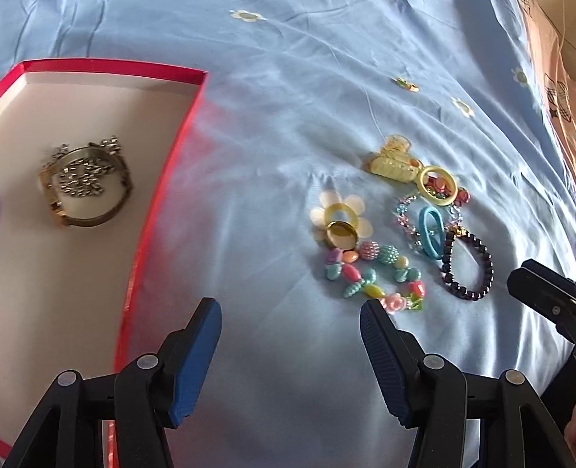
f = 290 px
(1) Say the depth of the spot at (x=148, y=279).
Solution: about 5.6 inches
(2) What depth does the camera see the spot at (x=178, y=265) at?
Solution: about 6.0 inches
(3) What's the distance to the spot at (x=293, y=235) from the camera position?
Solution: about 7.1 inches
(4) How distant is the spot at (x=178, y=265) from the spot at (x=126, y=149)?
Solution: about 3.9 inches
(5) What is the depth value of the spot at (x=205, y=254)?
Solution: about 6.2 inches
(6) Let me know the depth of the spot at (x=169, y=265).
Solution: about 5.9 inches
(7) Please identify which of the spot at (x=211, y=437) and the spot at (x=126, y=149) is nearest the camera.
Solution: the spot at (x=211, y=437)
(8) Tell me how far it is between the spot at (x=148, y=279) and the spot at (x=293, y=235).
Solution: about 3.5 inches
